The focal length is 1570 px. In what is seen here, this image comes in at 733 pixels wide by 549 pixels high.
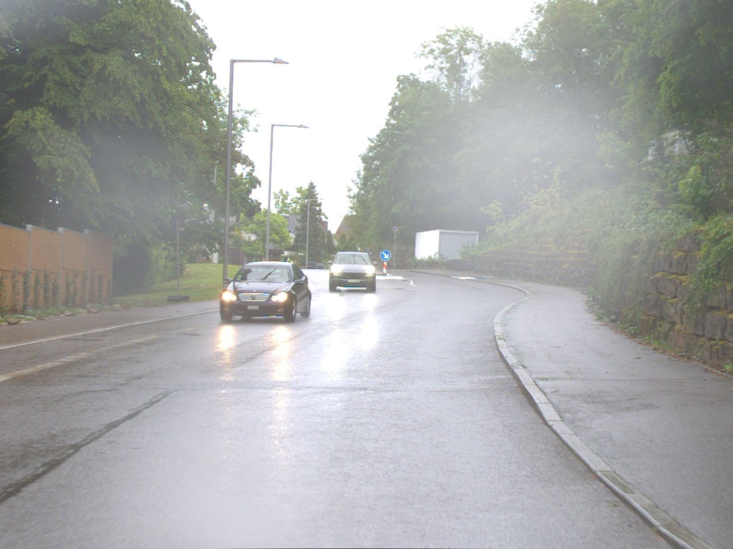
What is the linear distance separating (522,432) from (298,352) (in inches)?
425

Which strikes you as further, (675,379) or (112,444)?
(675,379)

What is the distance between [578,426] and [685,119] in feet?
139

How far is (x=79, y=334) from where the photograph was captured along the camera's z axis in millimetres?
28098

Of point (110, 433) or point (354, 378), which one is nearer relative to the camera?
point (110, 433)

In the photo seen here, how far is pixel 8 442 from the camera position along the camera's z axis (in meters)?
12.7

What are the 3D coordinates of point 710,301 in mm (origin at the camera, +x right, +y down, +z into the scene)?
(4705, 368, 21561)

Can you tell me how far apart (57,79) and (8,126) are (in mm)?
2667

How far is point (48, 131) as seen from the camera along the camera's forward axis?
40.1 m

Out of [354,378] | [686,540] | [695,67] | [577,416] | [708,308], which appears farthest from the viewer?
[695,67]

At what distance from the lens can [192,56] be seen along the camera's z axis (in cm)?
3875

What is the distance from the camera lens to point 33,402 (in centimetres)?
1589

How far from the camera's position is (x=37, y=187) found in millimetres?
40305

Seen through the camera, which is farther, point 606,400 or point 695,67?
point 695,67

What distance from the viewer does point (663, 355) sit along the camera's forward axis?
75.3 ft

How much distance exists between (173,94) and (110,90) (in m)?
3.75

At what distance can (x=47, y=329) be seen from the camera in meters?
28.8

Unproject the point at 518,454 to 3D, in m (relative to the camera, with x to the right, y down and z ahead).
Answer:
(1.20, 1.40, 12.35)

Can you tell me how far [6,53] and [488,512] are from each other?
111 ft

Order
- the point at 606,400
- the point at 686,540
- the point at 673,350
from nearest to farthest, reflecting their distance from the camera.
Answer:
the point at 686,540, the point at 606,400, the point at 673,350

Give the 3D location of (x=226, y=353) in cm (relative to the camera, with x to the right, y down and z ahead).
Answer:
(-217, 122, 2431)

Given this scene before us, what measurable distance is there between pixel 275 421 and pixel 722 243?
8.91 metres

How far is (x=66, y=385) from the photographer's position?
17.9 metres
